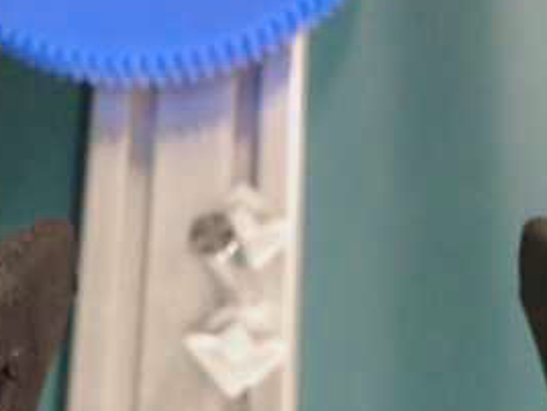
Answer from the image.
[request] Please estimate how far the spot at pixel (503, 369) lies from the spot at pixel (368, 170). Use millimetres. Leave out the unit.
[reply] 70
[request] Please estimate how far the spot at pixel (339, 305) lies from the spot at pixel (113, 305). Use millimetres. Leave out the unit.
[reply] 64
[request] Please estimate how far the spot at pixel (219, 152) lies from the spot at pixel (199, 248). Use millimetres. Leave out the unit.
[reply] 30
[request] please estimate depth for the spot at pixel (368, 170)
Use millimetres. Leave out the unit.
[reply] 381
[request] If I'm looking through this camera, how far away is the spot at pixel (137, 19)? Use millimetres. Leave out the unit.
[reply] 362
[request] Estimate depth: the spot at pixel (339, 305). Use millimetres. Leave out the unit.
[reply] 367
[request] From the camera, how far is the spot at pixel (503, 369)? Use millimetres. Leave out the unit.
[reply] 357
